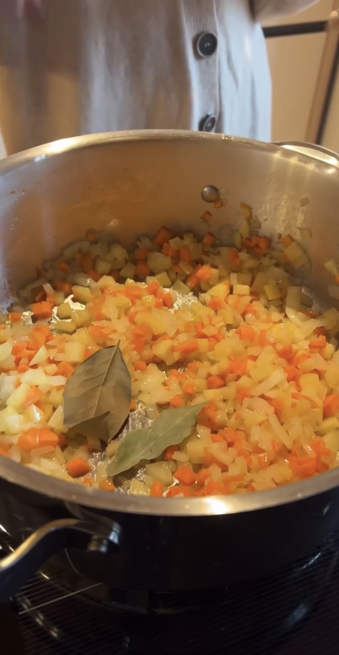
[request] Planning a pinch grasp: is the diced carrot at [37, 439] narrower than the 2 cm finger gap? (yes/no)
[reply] yes
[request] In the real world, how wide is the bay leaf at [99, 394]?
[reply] I'd estimate 3.2 cm.
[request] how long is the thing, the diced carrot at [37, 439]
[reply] Around 1.9 cm, longest side.
